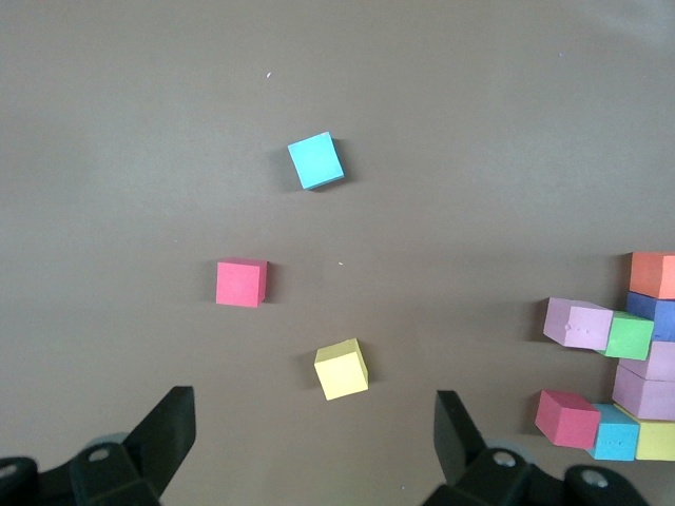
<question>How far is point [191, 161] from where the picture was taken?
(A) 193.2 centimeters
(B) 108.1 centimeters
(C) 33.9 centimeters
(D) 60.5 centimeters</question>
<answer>D</answer>
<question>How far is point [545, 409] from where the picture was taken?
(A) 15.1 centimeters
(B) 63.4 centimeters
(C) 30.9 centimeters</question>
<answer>B</answer>
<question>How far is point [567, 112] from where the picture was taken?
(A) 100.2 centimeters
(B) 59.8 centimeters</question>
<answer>B</answer>
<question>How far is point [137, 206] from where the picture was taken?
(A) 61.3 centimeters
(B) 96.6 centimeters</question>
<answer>A</answer>
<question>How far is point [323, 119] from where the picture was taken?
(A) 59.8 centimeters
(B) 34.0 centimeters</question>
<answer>A</answer>
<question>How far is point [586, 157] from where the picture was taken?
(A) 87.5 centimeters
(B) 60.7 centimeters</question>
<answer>B</answer>
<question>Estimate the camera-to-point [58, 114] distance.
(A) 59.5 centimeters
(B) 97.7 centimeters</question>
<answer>A</answer>
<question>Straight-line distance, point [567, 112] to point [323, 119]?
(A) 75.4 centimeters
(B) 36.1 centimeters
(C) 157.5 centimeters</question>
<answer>B</answer>
